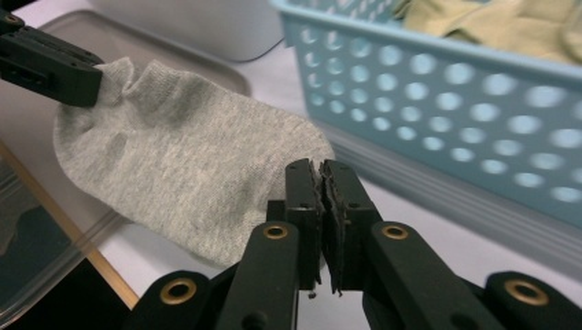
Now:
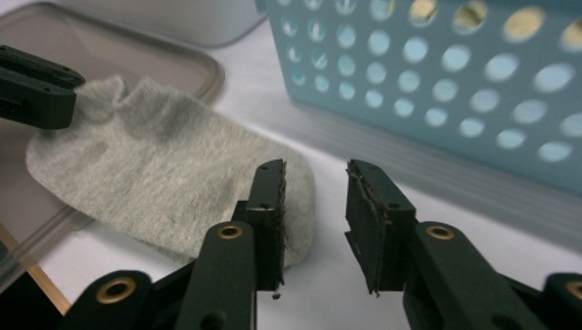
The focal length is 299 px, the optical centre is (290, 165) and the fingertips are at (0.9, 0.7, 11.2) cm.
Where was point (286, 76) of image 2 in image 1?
[305, 93]
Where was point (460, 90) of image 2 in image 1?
[451, 123]
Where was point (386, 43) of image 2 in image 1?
[392, 81]
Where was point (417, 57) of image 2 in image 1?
[417, 95]
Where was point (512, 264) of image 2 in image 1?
[482, 269]
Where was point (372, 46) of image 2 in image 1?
[380, 81]
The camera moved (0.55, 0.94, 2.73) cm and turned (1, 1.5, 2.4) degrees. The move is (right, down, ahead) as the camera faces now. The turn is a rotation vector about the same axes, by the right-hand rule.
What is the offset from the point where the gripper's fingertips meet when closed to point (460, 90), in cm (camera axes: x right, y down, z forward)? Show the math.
Same point in image 1: (451, 123)
Lens distortion: small
Corrected for the turn = (451, 123) rotated by (-1, -1.5, -2.4) degrees = (439, 122)
Parallax in y = 122 - 90 = 32 px
Pixels from centre = 122 - 165 = -43 px
Depth = (focal length * move down - pixels from centre * move ahead) / parallax = (299 * 0.94 - (-43) * 2.73) / 32 = (281.06 - (-117.39)) / 32 = 398.45 / 32 = 12.5 cm
Right of the camera = (x - centre x) * depth / focal length = (460 - 290) * 12.5 / 299 = 7.1 cm
Down from the camera = (y - centre y) * depth / focal length = (90 - 165) * 12.5 / 299 = -3.1 cm
Offset = (right, down, depth) - fingertips = (7.1, -3.1, 12.5) - (0.9, 0.7, 11.2) = (6.2, -3.8, 1.3) cm
Between the fingers? no
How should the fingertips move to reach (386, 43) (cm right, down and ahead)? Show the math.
Same point in image 1: (392, 81)
Lens distortion: small
Corrected for the turn = (392, 81) rotated by (-1, -1.5, -2.4) degrees = (379, 83)
Parallax in y = 83 - 43 = 40 px
Pixels from centre = 83 - 165 = -82 px
Depth = (focal length * move down - pixels from centre * move ahead) / parallax = (299 * 0.94 - (-82) * 2.73) / 40 = (281.06 - (-223.86)) / 40 = 504.92 / 40 = 12.6 cm
Right of the camera = (x - centre x) * depth / focal length = (386 - 290) * 12.6 / 299 = 4.0 cm
Down from the camera = (y - centre y) * depth / focal length = (43 - 165) * 12.6 / 299 = -5.1 cm
Offset = (right, down, depth) - fingertips = (4.0, -5.1, 12.6) - (0.9, 0.7, 11.2) = (3.1, -5.8, 1.4) cm
Between the fingers? no
